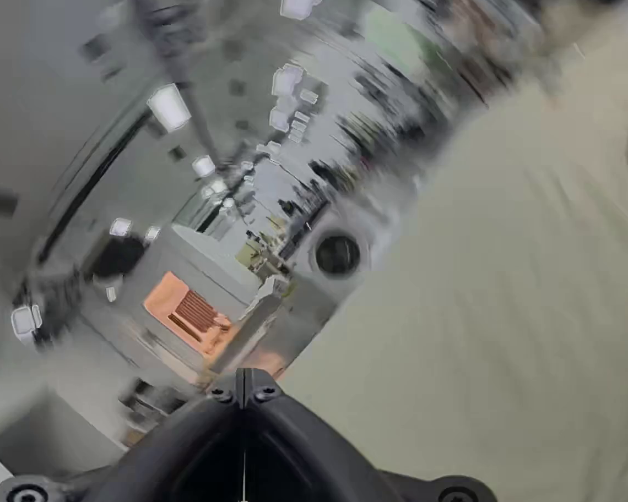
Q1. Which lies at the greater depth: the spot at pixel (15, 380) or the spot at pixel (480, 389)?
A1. the spot at pixel (15, 380)

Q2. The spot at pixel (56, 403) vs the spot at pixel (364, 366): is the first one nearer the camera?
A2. no

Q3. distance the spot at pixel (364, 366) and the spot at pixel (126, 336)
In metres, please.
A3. about 6.79 meters

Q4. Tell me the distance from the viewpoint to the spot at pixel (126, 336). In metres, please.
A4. about 5.84 meters

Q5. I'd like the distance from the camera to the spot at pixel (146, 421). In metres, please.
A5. about 4.88 meters

